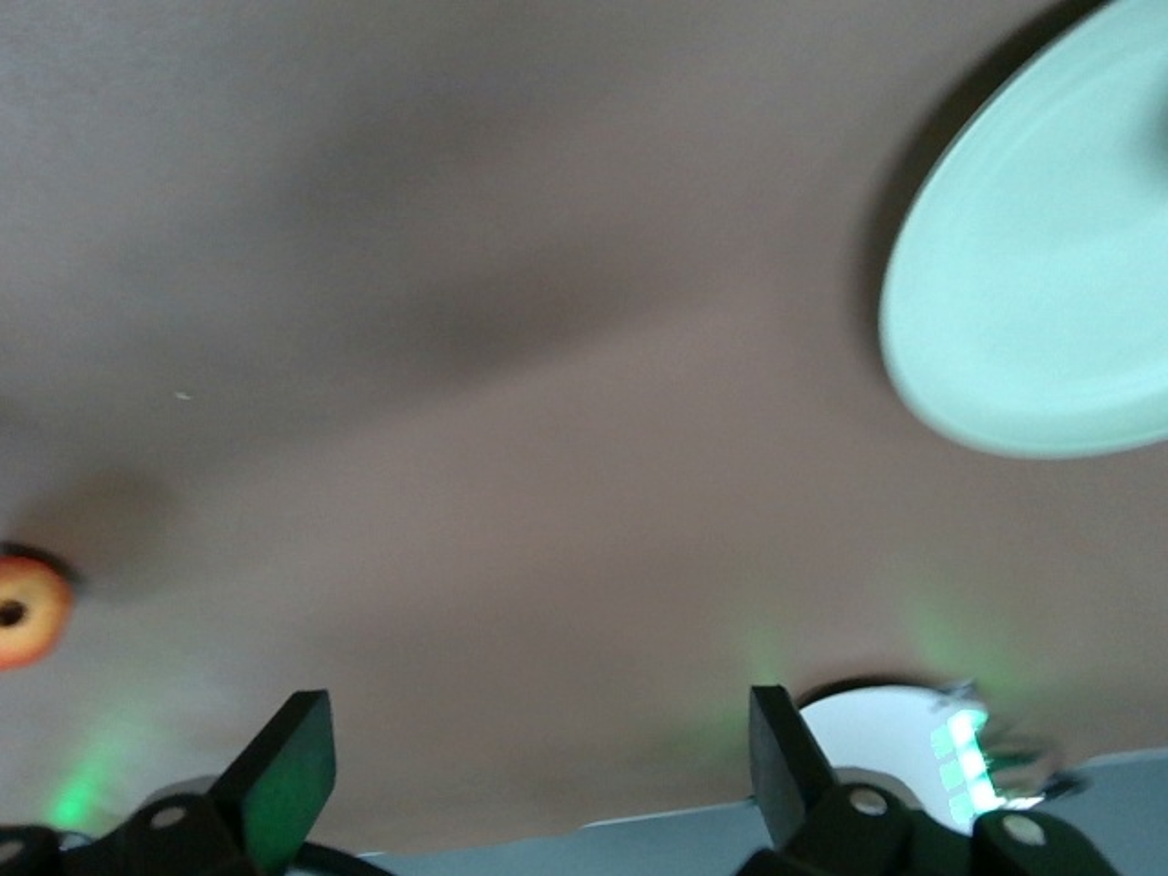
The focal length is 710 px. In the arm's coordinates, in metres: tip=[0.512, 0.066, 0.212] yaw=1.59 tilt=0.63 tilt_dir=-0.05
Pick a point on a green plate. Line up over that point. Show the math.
Green plate: pixel (1041, 292)
Going straight down, the gripper lands at: (580, 251)
Error right in the picture ≈ 0.213 m
Error up in the picture ≈ -0.017 m
Picture right, in the arm's axes = (cos(yaw), sin(yaw)) = (cos(1.59), sin(1.59)) = (-0.019, 1.000)
Picture up, in the arm's axes = (-sin(yaw), cos(yaw)) = (-1.000, -0.019)
Move = error right × picture right + error up × picture up = 0.213 × (-0.019, 1.000) + (-0.017) × (-1.000, -0.019) = (0.013, 0.213) m
Goal = tip + move = (0.512, 0.066) + (0.013, 0.213) = (0.525, 0.279) m
Distance to move = √(0.013² + 0.213²) = 0.213 m
Lined up before the move (within 0.02 m)? 0.213 ≥ 0.02, so no
